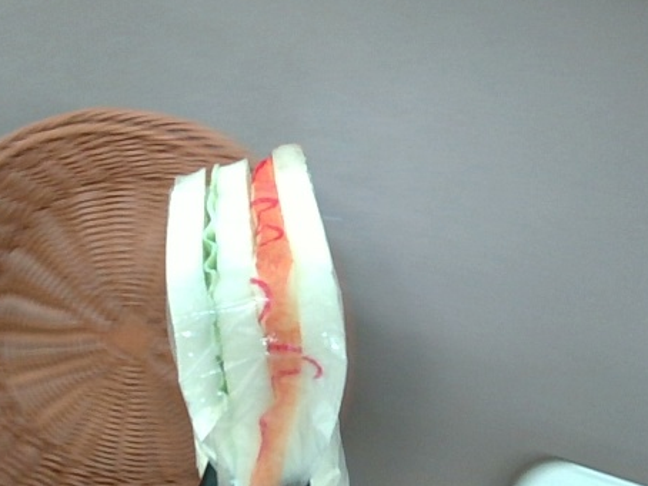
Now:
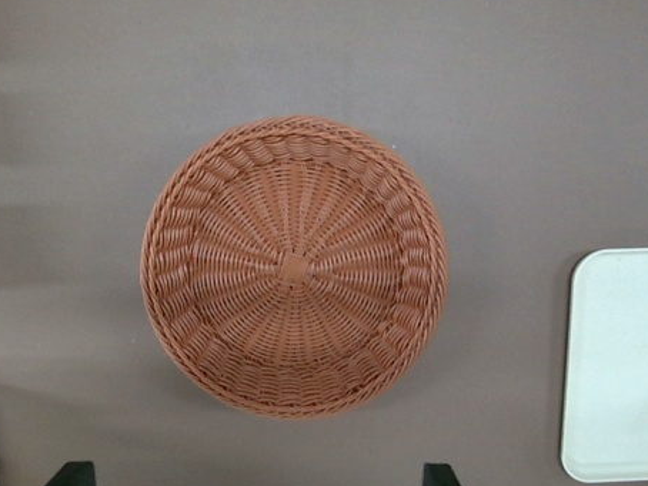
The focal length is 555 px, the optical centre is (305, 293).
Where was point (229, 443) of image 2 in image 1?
out of view
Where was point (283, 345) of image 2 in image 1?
[89, 435]
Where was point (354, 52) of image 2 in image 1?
[323, 73]
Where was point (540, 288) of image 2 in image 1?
[471, 485]
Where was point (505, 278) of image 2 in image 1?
[428, 454]
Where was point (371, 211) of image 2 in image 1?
hidden
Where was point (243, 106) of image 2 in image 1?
[149, 91]
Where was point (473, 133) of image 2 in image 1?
[448, 240]
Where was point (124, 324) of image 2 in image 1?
out of view
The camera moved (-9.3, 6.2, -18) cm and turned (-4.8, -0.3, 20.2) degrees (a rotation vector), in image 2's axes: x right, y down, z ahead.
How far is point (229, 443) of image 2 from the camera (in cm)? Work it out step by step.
Match in image 1: out of view, so can't triangulate
Depth by eye ≈ 62.8 cm
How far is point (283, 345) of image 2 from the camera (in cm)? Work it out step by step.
Match in image 1: (89, 435)
Lens distortion: small
Corrected for the turn = (89, 435) rotated by (4.8, 0.3, -20.2) degrees = (150, 450)
Parallax in x = 150 - 283 = -133 px
Pixels from centre = 150 - 305 = -155 px
Depth = (focal length × move right - pixels from centre × move ahead) / parallax = (555 × (-9.3) - (-155) × (-18)) / (-133) = (-5161.5 - 2790) / (-133) = -7951.5 / (-133) = 59.8 cm
